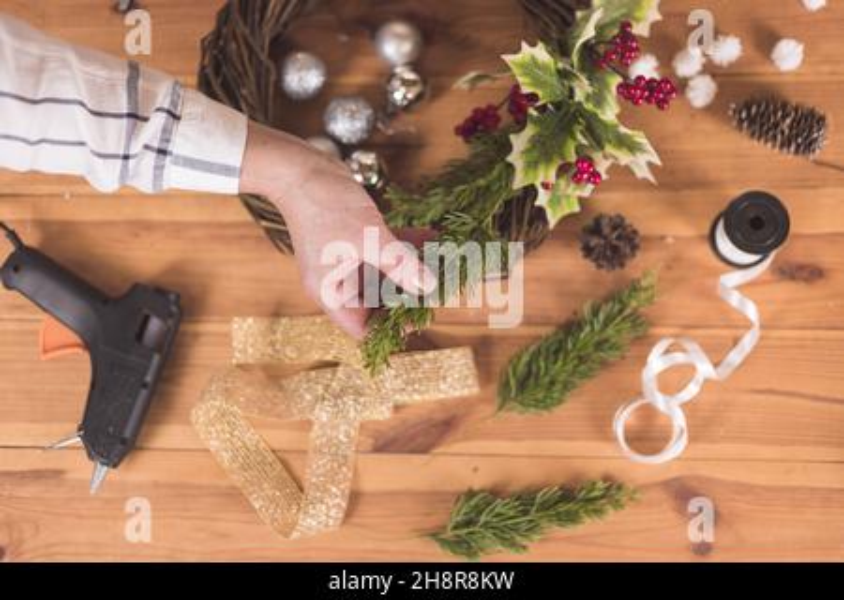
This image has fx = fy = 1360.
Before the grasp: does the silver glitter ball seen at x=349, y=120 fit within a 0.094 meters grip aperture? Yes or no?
yes
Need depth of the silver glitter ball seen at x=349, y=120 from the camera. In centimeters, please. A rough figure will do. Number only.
104
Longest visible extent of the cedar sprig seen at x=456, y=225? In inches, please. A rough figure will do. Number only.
8
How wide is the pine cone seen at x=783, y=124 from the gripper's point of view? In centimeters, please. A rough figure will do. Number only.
4
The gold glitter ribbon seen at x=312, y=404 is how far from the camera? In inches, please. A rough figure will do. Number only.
42
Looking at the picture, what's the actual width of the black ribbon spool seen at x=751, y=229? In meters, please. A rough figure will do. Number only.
0.06
